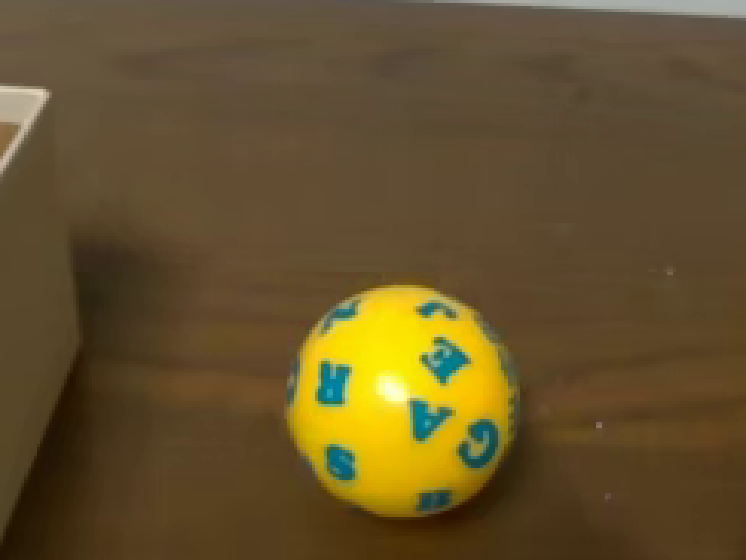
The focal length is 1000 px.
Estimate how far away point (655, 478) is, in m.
0.307
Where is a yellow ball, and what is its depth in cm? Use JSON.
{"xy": [402, 380], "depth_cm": 25.8}
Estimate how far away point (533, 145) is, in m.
0.472
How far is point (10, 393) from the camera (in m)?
0.276
